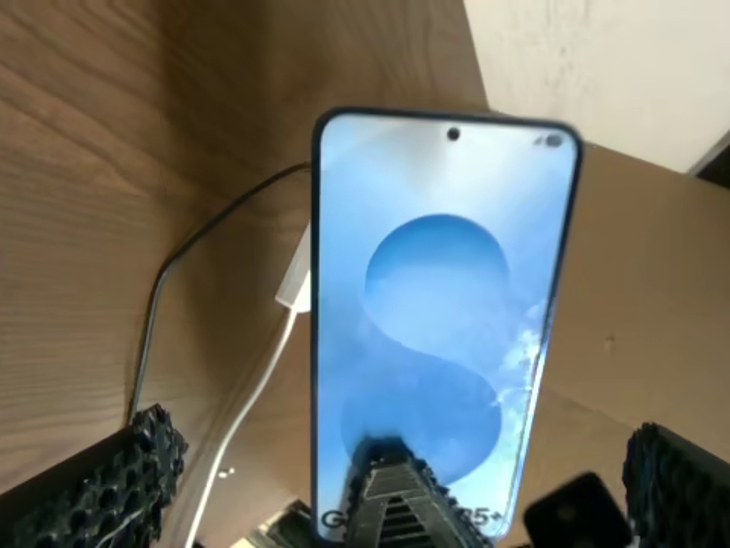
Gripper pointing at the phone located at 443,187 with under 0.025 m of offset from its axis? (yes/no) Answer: No
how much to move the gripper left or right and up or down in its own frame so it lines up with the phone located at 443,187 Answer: 0.011 m right, 0.034 m up
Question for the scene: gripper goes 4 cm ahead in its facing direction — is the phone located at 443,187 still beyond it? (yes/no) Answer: Yes
